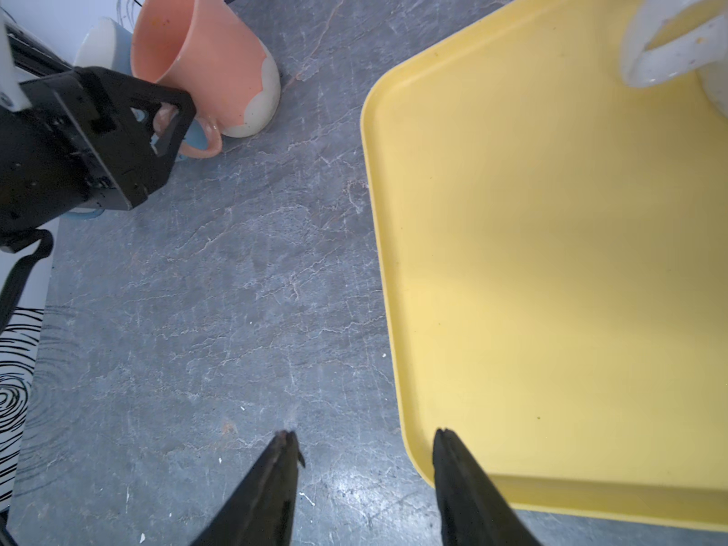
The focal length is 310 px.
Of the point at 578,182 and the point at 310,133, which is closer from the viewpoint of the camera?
the point at 578,182

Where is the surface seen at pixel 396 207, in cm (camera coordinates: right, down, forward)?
(2.4, -4.5, 22.3)

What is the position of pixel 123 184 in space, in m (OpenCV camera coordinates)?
(-0.142, -0.049, 0.179)

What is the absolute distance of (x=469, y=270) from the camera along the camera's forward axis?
194 mm

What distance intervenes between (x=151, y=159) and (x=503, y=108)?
23.1 centimetres

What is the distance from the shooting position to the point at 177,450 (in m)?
0.31

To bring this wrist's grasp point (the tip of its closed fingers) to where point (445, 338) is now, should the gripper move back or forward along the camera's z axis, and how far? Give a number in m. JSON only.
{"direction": "forward", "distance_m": 0.102}

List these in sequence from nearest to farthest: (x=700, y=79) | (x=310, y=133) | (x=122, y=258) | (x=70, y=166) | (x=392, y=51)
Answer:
1. (x=700, y=79)
2. (x=70, y=166)
3. (x=392, y=51)
4. (x=310, y=133)
5. (x=122, y=258)

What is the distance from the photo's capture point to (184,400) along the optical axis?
1.041 ft

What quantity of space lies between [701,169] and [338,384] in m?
0.24

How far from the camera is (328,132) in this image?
0.27 metres

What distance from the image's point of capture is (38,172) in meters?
0.16

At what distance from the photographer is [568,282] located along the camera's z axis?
6.63 inches

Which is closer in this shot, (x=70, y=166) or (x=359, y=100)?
(x=70, y=166)

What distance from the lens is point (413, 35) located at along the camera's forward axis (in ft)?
0.77

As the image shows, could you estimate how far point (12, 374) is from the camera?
53.2cm

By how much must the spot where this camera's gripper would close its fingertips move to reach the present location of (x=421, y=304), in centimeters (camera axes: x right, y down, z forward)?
(4.0, -3.0, 11.2)

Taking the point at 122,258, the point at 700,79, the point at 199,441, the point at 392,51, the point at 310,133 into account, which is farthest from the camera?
the point at 122,258

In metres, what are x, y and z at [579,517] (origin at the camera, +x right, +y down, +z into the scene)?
(0.112, 0.118, 0.158)

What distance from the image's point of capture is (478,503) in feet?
0.21

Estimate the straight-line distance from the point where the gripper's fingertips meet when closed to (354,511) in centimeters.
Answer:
16.3

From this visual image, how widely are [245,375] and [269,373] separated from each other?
0.03 metres

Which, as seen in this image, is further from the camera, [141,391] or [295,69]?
[141,391]

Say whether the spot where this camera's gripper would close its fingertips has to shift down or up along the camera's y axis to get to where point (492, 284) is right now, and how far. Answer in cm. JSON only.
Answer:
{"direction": "up", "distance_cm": 4.3}

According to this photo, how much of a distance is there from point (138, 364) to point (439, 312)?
1.205ft

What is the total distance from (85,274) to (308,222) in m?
0.42

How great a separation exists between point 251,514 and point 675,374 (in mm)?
190
